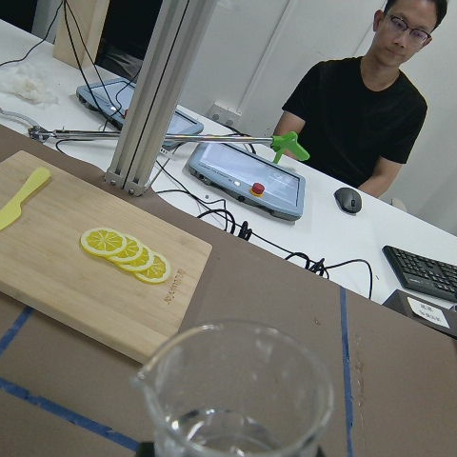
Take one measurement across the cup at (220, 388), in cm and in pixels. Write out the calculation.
Real span ≈ 6.3 cm
Endpoints: (141, 388), (331, 388)
Span in the image = 331 - 141 = 190 px
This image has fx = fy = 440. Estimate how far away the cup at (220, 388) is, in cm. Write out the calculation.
Depth = focal length × real span / span in the image = 440 × 6.3 / 190 = 14.6 cm
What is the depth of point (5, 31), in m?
1.298
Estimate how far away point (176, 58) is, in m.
0.583
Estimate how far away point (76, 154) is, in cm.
93.5
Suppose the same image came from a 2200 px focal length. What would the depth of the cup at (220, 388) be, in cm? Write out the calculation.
Depth = focal length × real span / span in the image = 2200 × 6.3 / 190 = 72.9 cm
